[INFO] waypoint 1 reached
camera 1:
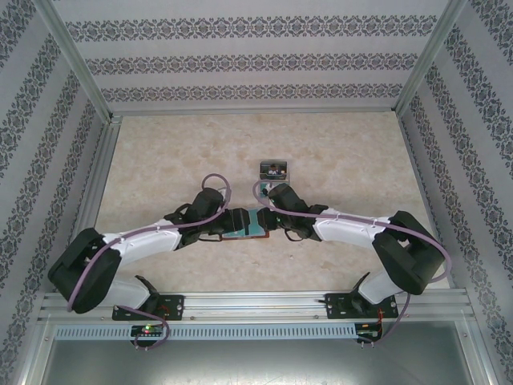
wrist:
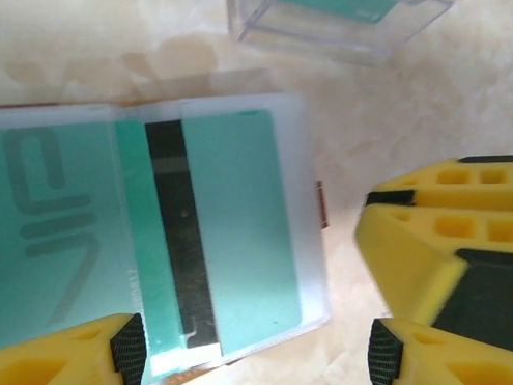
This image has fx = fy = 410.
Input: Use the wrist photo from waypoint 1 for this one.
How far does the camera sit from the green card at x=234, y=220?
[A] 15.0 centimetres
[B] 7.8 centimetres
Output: A
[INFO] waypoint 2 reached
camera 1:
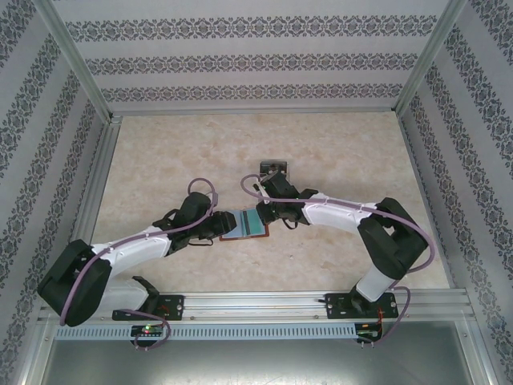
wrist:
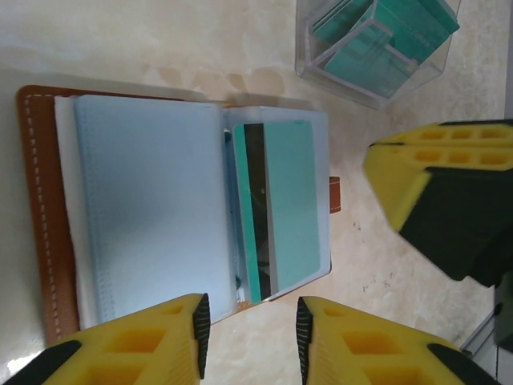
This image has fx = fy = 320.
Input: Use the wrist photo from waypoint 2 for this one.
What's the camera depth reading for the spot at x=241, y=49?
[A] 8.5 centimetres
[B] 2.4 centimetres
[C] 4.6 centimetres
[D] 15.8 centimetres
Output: D
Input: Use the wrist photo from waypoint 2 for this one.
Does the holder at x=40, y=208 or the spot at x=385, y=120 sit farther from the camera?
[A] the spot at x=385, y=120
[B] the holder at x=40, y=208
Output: A
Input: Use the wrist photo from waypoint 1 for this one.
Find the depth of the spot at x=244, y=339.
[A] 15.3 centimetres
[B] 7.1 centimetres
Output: A
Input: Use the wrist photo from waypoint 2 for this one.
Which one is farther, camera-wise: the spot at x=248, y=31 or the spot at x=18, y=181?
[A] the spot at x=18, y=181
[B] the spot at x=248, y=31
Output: B
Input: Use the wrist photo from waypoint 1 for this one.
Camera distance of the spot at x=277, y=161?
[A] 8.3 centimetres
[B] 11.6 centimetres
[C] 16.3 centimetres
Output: C
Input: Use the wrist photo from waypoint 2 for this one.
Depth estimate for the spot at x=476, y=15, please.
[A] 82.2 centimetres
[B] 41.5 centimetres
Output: B
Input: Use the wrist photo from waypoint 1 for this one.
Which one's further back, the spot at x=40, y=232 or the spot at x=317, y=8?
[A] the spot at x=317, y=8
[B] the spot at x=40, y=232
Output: A
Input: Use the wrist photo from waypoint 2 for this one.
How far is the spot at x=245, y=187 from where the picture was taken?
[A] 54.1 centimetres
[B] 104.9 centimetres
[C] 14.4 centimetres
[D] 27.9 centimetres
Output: C
